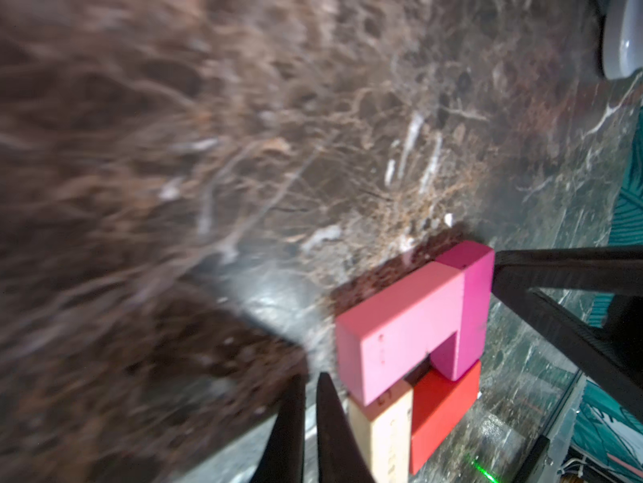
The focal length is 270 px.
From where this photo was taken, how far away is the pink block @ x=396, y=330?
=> The camera is 9.9 cm from the pink block @ x=396, y=330.
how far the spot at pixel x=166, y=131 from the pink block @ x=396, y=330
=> Roughly 9.0 cm.
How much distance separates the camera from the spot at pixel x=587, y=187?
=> The depth is 25.9 cm.
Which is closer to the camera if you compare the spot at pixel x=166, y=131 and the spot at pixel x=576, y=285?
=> The spot at pixel x=166, y=131 is closer.
